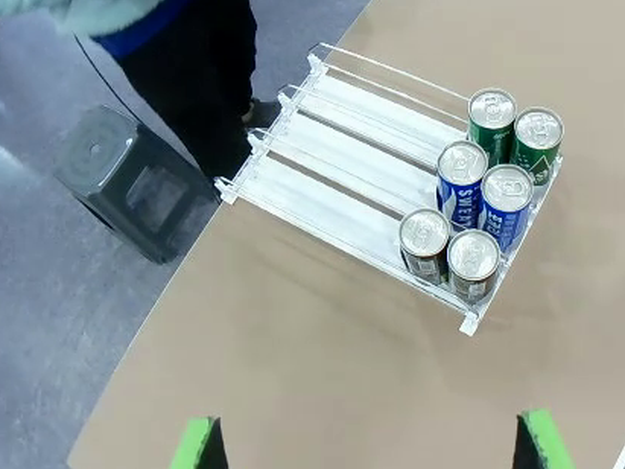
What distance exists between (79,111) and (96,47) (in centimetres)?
34.8

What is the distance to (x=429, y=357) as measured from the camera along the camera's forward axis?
606mm

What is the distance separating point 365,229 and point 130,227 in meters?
1.086

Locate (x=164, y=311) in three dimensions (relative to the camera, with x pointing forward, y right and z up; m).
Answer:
(0.711, -0.198, -0.101)

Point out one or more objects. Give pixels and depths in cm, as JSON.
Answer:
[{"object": "dispenser", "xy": [341, 142], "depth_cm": 72.8}]

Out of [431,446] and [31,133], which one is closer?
[431,446]

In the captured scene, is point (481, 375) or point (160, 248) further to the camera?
point (160, 248)

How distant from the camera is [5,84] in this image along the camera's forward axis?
2.382 meters

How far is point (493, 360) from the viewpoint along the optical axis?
1.923 feet

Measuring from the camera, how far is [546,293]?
23.46 inches

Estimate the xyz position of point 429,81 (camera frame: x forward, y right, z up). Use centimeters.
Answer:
(72.9, 15.9, 21.3)

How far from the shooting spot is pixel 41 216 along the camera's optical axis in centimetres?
198.9

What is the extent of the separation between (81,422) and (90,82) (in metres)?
1.392

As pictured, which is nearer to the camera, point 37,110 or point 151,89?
point 151,89

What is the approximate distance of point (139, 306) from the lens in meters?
1.738

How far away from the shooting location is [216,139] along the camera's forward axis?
1.331 m

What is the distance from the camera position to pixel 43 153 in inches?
83.40

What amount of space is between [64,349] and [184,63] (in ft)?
3.815
